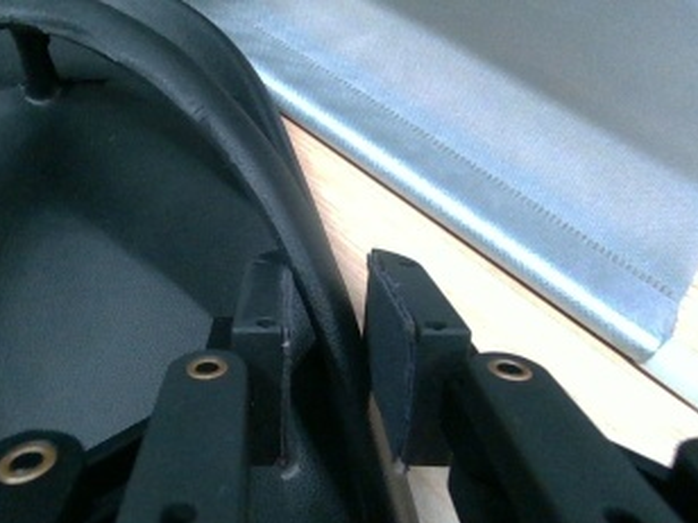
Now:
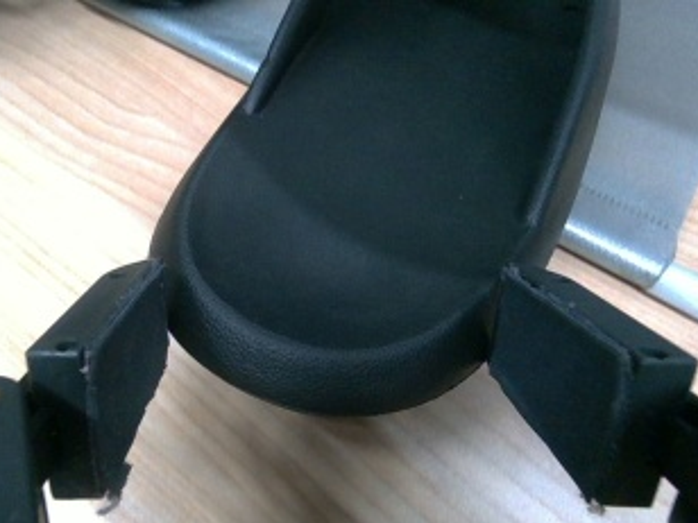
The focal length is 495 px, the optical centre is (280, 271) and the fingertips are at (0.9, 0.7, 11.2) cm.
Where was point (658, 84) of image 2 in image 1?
[683, 126]
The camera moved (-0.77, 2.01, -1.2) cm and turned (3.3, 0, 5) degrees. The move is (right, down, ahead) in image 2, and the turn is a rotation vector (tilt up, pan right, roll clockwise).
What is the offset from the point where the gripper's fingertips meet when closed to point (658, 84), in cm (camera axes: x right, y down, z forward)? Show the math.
Same point in image 1: (683, 126)
Lens distortion: small
Corrected for the turn = (683, 126) rotated by (-3.3, 0, -5) degrees = (663, 123)
Parallax in y = 123 - 84 = 39 px
Pixels from centre = 123 - 271 = -148 px
Depth = (focal length * move down - pixels from centre * move ahead) / parallax = (495 * 2.01 - (-148) * (-1.2)) / 39 = (994.95 - 177.6) / 39 = 817.35 / 39 = 21.0 cm
Right of the camera ~ 16.3 cm
Down from the camera ~ -8.0 cm
From the fingertips = (right, down, depth) - fingertips = (16.3, -8.0, 21.0) - (0.9, 0.7, 11.2) = (15.4, -8.7, 9.8) cm
Between the fingers? no
